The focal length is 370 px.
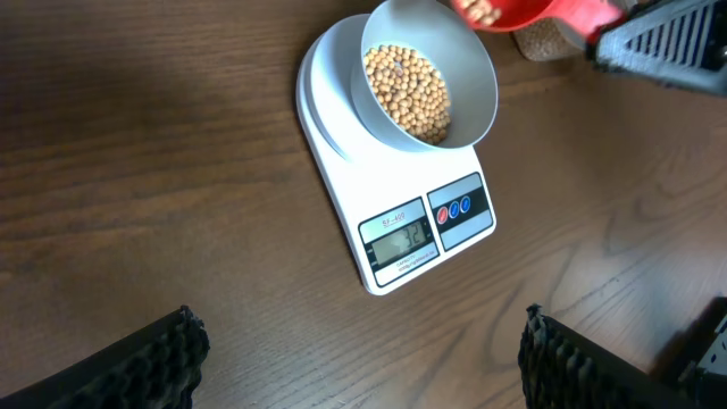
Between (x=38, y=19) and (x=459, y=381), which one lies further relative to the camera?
(x=459, y=381)

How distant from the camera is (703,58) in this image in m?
0.199

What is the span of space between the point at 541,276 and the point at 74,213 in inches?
16.48

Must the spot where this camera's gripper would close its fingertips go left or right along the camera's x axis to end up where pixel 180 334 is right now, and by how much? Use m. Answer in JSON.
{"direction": "left", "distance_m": 0.046}

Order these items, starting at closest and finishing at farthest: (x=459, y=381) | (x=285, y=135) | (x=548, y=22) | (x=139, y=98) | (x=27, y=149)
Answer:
(x=27, y=149) → (x=139, y=98) → (x=285, y=135) → (x=459, y=381) → (x=548, y=22)

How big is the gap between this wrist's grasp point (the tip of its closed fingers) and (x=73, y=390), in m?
0.059

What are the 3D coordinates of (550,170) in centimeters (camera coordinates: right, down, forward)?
(21.9, -4.0, 43.9)

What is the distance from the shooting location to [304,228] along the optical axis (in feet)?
0.965

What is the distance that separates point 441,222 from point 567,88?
302 mm

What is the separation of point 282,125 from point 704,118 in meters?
0.762

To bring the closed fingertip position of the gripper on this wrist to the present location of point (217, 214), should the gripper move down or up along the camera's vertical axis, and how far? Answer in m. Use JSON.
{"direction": "up", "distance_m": 0.027}

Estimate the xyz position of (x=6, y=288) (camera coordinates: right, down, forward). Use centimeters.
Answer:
(-20.7, 4.8, 21.1)

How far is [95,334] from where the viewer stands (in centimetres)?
22.5

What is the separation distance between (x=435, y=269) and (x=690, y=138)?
22.76 inches

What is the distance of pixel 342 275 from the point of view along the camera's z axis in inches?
11.84

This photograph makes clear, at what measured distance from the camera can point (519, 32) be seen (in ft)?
1.432

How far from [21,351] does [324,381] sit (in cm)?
18.7

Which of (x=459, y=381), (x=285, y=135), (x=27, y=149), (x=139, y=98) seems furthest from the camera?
(x=459, y=381)

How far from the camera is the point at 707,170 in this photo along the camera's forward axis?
0.619 meters

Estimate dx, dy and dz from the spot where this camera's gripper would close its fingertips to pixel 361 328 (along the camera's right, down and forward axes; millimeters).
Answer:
(-3, 68, 205)

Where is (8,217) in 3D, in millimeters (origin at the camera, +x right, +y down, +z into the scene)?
(-212, 8, 216)

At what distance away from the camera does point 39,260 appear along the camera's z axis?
8.62 inches

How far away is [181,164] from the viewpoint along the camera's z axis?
262 millimetres

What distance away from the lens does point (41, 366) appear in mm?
211

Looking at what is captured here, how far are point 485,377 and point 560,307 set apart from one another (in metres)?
0.130

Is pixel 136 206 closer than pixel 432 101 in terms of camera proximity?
Yes

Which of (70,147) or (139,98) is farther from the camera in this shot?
(139,98)
